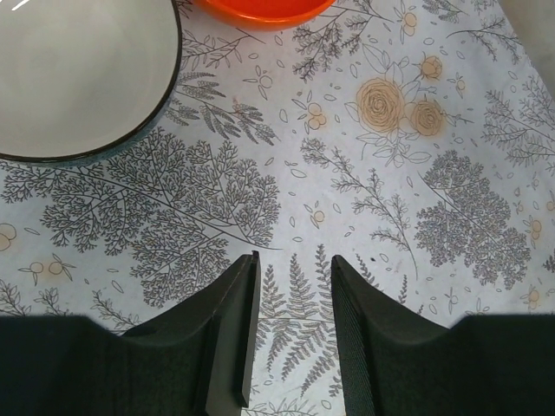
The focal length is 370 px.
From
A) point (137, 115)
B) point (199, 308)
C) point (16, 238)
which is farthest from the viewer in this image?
point (16, 238)

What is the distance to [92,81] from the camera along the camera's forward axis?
0.214 meters

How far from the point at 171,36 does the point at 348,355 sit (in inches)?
5.92

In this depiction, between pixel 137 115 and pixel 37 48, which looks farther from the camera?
pixel 37 48

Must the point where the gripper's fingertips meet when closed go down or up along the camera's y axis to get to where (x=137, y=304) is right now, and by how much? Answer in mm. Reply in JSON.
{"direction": "down", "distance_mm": 36}

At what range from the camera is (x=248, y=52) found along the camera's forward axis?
0.239 m

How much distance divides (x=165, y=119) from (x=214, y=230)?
7.2 centimetres

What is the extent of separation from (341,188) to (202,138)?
0.320 feet

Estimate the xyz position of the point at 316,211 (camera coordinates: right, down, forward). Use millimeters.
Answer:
(26, 3, 251)

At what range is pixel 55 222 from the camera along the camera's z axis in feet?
0.686

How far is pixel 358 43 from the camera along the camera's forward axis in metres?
0.261

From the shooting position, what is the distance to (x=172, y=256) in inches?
8.87

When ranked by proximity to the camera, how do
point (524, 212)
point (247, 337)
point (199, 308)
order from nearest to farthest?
point (199, 308) → point (247, 337) → point (524, 212)

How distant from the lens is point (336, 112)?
25.6 cm

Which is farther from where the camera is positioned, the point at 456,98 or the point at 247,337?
the point at 456,98

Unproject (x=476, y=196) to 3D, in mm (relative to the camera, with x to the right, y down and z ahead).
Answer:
(159, -9, 289)

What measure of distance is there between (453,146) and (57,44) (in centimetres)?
27.0

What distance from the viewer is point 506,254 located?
0.972 feet

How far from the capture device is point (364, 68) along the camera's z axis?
26.2cm

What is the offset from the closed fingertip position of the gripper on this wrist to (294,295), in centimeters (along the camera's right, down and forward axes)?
(0.5, 3.7, 9.7)

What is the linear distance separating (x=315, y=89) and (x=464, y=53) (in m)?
0.134

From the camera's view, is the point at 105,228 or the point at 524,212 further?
the point at 524,212

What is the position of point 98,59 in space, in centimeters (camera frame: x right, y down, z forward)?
(-10.1, -8.4, 21.5)

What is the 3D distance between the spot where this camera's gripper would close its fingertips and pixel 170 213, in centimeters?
10.5

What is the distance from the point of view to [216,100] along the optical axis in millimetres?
233

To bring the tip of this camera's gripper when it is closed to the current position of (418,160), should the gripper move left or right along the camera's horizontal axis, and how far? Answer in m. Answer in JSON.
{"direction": "right", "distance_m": 0.099}

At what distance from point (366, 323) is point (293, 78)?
203 mm
